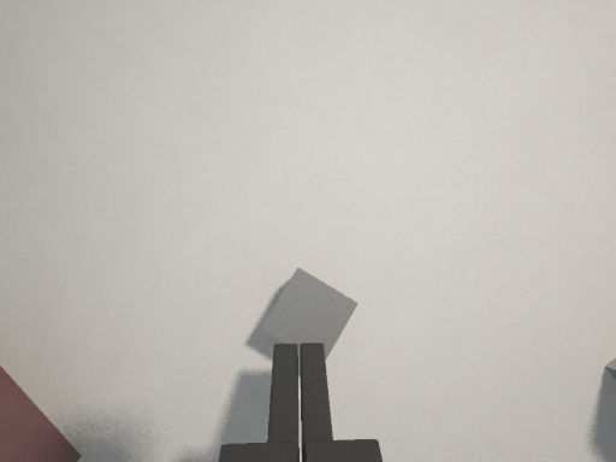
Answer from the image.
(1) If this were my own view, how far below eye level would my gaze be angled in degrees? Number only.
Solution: 82
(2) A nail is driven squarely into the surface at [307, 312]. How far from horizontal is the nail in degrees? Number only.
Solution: 90
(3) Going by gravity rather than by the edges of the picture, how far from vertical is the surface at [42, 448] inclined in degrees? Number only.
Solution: 0
